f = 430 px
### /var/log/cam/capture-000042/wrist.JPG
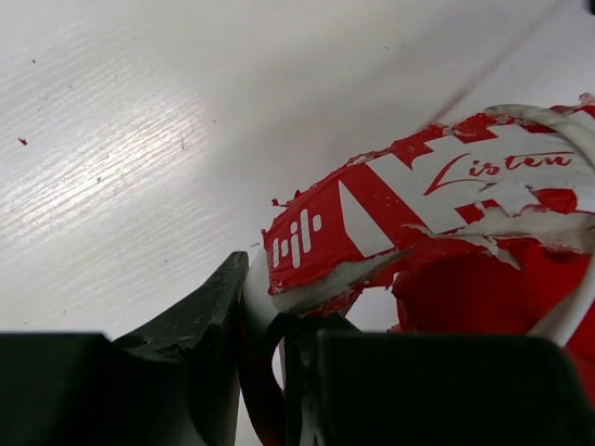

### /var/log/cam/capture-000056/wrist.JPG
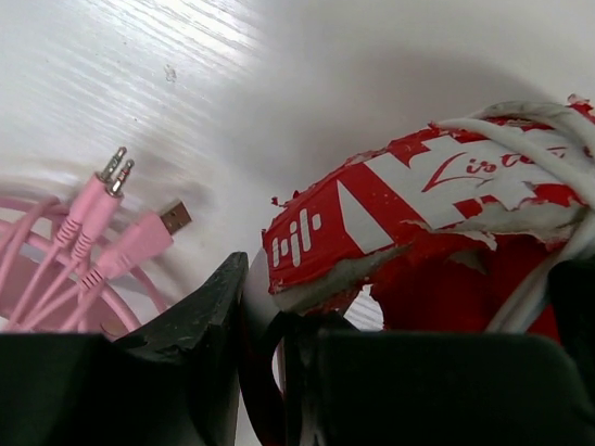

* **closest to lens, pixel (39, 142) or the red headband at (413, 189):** the red headband at (413, 189)
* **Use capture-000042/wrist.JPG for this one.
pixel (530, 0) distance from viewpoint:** 27.3 cm
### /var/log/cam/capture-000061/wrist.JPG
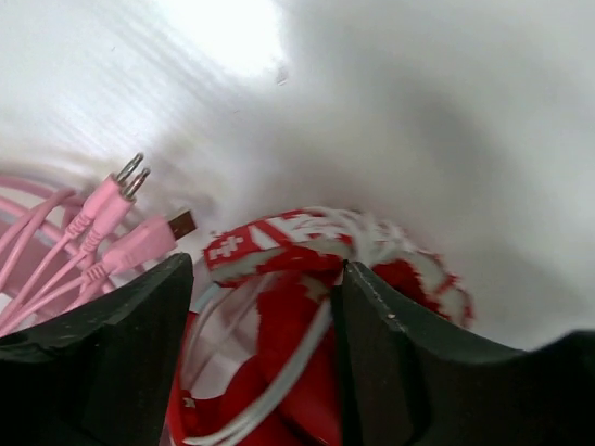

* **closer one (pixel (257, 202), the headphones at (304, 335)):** the headphones at (304, 335)
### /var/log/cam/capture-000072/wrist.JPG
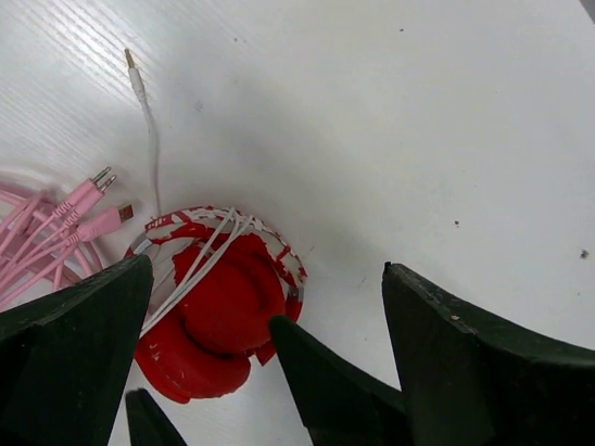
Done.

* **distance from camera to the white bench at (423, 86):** 36.3 cm
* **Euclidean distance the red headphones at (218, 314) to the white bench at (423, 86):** 25.1 cm
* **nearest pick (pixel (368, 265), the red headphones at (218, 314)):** the red headphones at (218, 314)
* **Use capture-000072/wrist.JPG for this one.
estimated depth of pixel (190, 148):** 32.5 cm
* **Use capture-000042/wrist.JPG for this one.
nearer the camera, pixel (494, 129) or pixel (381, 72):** pixel (494, 129)
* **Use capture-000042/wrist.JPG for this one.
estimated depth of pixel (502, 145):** 8.4 cm
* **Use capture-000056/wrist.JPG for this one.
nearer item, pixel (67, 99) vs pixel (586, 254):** pixel (586, 254)
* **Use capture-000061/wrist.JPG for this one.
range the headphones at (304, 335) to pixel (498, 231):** 11.4 cm
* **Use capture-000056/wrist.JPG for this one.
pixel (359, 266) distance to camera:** 8.0 cm
